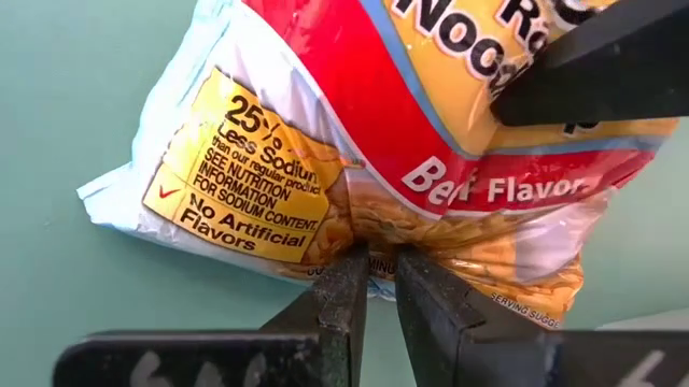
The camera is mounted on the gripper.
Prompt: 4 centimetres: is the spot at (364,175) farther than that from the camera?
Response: yes

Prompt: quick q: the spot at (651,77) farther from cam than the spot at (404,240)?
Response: no

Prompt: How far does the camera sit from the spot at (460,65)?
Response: 7.0 centimetres

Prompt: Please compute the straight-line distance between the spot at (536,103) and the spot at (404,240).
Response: 4.6 centimetres

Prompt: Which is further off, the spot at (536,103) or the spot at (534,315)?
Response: the spot at (534,315)

